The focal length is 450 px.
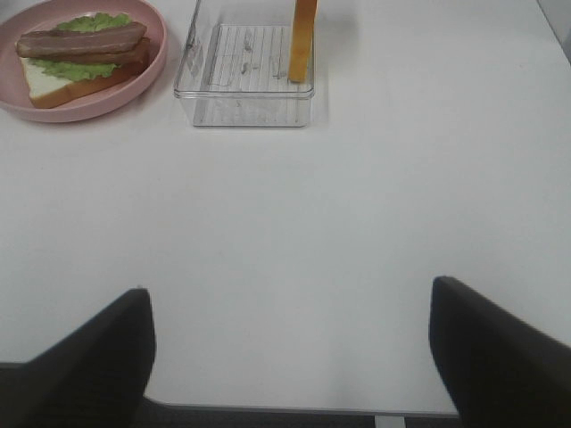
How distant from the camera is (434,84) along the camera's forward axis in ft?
1.558

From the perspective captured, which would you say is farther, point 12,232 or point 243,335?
point 12,232

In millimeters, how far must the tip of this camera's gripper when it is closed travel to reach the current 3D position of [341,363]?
216

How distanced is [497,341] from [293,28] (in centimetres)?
39.4

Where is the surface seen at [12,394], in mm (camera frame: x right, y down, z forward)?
(-43, 31, 71)

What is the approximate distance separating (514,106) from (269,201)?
0.268m

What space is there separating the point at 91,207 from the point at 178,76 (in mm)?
144

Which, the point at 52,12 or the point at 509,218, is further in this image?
the point at 52,12

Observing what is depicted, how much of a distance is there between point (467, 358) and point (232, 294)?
0.862 feet

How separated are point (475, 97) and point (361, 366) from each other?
0.302 meters

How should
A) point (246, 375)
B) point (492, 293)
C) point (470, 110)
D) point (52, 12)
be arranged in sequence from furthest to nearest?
point (52, 12) > point (470, 110) > point (492, 293) > point (246, 375)

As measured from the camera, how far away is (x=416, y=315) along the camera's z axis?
0.334 metres

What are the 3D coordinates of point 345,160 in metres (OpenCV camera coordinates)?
(0.056, -0.035, 0.419)

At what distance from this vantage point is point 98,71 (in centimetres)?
46.3

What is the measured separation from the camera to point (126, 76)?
47.9 cm

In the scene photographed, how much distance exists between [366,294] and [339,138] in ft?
0.530

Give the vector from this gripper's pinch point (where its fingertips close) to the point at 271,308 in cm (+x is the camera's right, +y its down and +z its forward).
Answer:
(-1.1, 5.2, 21.9)

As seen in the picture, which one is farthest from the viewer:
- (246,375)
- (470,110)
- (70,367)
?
(470,110)

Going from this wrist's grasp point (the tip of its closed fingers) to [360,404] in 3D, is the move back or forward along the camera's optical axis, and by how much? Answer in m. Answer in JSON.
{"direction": "forward", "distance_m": 0.180}

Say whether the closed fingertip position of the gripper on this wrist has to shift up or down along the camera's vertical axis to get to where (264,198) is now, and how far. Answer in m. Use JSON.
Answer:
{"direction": "up", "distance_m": 0.031}

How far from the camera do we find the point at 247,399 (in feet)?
0.998

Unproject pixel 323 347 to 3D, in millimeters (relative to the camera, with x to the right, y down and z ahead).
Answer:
(27, 107, 322)

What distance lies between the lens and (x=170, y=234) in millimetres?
379

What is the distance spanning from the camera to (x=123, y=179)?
0.413 m

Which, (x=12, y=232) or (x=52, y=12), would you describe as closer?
(x=12, y=232)

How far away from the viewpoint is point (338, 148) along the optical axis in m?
0.428

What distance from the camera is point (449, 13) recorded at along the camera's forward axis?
54.4cm
